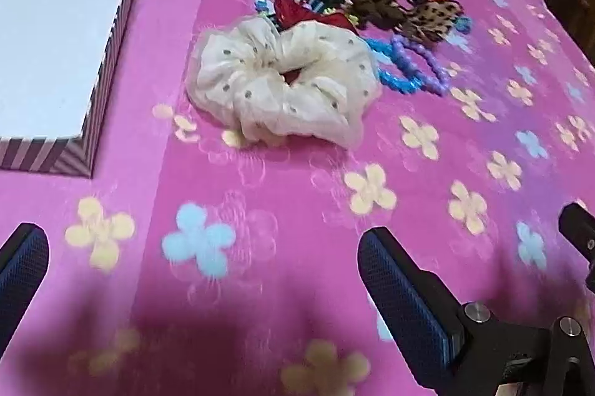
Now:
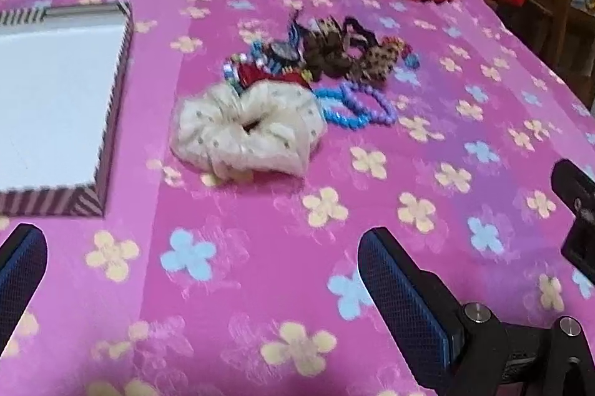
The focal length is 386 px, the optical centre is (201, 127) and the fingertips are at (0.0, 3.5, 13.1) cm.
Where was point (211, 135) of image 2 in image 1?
[243, 82]
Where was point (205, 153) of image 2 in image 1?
[231, 103]
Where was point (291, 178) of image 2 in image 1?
[333, 146]
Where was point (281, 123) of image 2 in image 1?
[330, 77]
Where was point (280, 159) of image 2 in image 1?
[329, 124]
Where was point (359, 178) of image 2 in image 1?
[409, 156]
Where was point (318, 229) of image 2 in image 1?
[361, 219]
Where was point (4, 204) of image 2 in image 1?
out of view
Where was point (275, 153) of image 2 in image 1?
[322, 116]
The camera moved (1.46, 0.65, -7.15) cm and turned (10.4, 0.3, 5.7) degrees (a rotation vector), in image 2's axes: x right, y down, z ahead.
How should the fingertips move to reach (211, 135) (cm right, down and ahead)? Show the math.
Match in image 1: (243, 82)
Lens distortion: small
With the camera's turn undone = (243, 82) rotated by (-10.4, -0.3, -5.7) degrees = (240, 148)
Parallax in x = 240 − 211 = 29 px
Pixels from centre = 240 − 201 = 39 px
Depth = (focal length × move right − pixels from centre × move ahead) / parallax = (386 × 1.46 − 39 × (-7.15)) / 29 = (563.56 − (-278.85)) / 29 = 842.41 / 29 = 29.0 cm
Right of the camera = (x − centre x) × depth / focal length = (211 − 201) × 29.0 / 386 = 0.8 cm
Down from the camera = (y − centre y) × depth / focal length = (135 − 127) × 29.0 / 386 = 0.6 cm
From the fingertips = (right, down, depth) − fingertips = (0.8, 0.6, 29.0) − (0.0, 3.5, 13.1) = (0.8, -2.9, 15.9) cm
Between the fingers? no
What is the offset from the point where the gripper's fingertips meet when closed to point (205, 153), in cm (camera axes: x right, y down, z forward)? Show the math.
Match in image 1: (231, 103)
Lens distortion: small
With the camera's turn undone = (231, 103) rotated by (-10.4, -0.3, -5.7) degrees = (230, 170)
Parallax in x = 230 − 205 = 25 px
Pixels from centre = 230 − 201 = 29 px
Depth = (focal length × move right − pixels from centre × move ahead) / parallax = (386 × 1.46 − 29 × (-7.15)) / 25 = (563.56 − (-207.35)) / 25 = 770.91 / 25 = 30.8 cm
Right of the camera = (x − centre x) × depth / focal length = (205 − 201) × 30.8 / 386 = 0.3 cm
Down from the camera = (y − centre y) × depth / focal length = (153 − 127) × 30.8 / 386 = 2.1 cm
From the fingertips = (right, down, depth) − fingertips = (0.3, 2.1, 30.8) − (0.0, 3.5, 13.1) = (0.3, -1.4, 17.7) cm
Between the fingers? no
